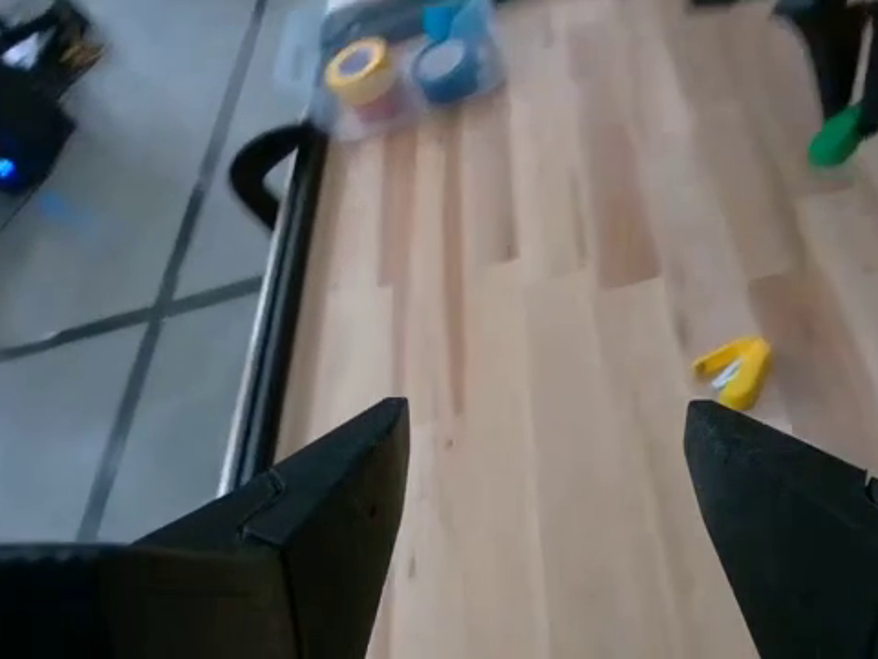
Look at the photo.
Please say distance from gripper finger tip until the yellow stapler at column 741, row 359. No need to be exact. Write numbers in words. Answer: two hundred thirty-two millimetres
